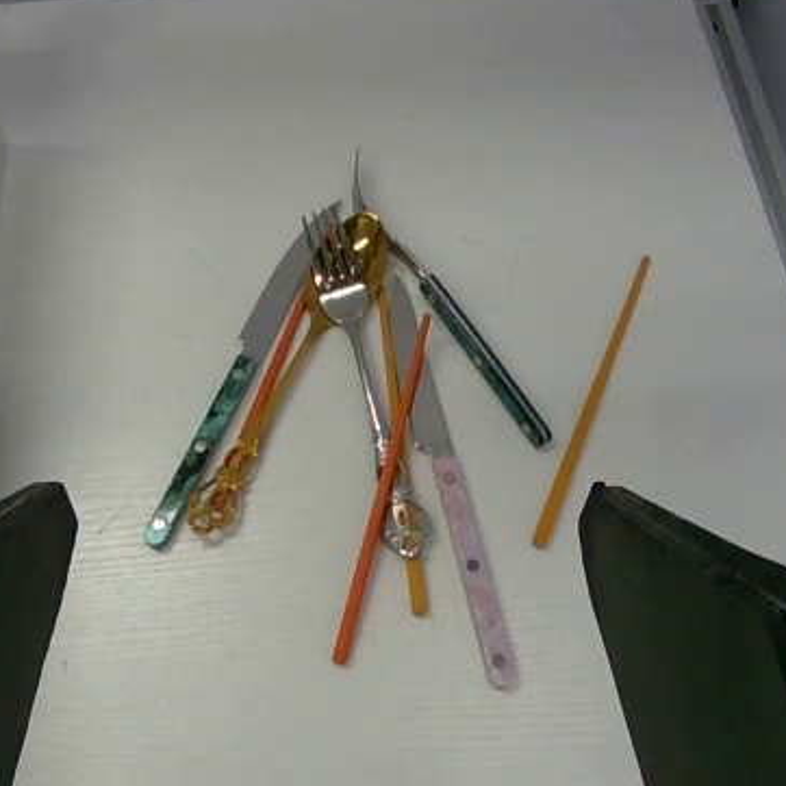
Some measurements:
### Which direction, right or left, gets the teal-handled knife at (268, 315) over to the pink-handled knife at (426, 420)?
right

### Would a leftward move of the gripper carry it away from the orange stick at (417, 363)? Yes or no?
Yes

